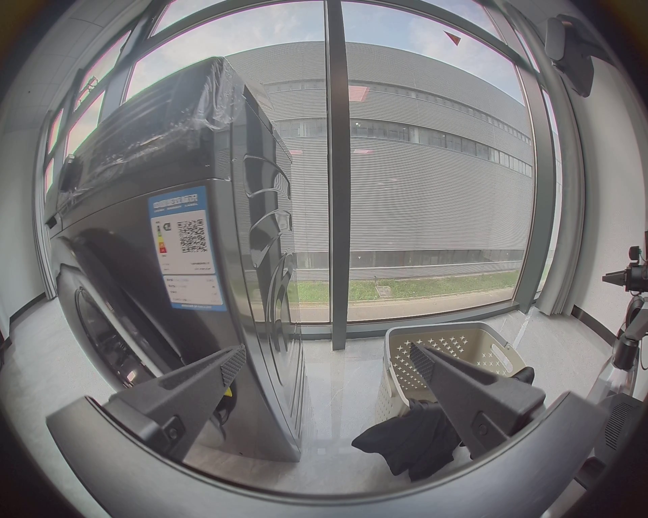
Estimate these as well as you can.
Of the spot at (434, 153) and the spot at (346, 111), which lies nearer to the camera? The spot at (346, 111)
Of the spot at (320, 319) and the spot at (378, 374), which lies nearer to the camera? The spot at (378, 374)
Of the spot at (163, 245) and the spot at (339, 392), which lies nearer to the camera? The spot at (163, 245)
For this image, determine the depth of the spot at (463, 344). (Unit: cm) 44.9 cm
